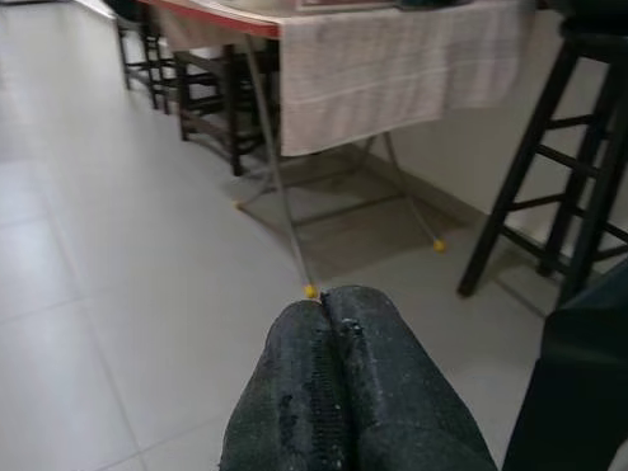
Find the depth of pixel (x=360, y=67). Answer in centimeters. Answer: approx. 93.6 centimeters
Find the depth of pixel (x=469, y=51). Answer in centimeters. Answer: approx. 105.3 centimeters
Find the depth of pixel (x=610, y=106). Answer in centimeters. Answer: approx. 109.9 centimeters
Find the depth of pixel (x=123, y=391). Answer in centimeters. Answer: approx. 106.9 centimeters
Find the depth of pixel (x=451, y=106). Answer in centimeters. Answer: approx. 109.9 centimeters
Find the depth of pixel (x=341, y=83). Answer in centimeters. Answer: approx. 92.8 centimeters
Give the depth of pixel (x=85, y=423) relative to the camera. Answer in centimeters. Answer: approx. 99.7 centimeters
